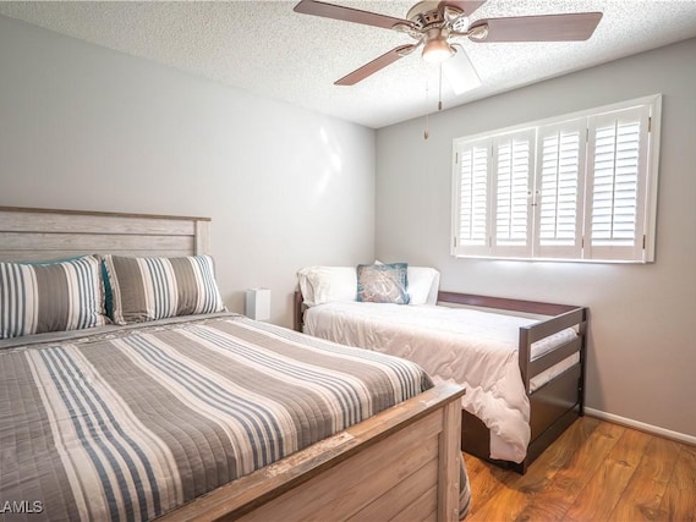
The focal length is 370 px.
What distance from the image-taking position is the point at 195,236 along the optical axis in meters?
2.70

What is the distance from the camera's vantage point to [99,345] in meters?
1.59

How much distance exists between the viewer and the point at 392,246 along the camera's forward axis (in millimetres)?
3861

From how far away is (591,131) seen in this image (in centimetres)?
249

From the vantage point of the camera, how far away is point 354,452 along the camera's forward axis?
1.02 metres

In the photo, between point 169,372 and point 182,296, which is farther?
point 182,296

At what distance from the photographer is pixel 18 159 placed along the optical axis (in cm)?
210

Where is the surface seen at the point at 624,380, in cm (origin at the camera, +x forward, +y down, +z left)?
(242, 78, -180)

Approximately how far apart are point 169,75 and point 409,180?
86.2 inches

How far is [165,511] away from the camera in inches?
29.8

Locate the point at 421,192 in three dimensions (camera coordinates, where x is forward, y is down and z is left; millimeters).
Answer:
(3567, -655, -701)

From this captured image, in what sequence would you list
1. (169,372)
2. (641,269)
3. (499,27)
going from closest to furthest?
(169,372), (499,27), (641,269)

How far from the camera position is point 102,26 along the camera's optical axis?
212cm

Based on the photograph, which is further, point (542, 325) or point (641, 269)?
point (641, 269)

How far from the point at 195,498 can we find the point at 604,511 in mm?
1782

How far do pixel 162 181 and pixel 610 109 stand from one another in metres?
3.03

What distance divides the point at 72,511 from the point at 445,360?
6.08 feet

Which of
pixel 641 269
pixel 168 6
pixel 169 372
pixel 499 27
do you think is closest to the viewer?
pixel 169 372

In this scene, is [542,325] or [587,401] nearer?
[542,325]

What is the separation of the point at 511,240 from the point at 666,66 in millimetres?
1362

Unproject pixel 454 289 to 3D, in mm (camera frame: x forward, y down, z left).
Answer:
(3322, 250, -948)

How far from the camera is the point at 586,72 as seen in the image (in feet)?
8.32

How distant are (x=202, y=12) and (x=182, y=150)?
967 mm
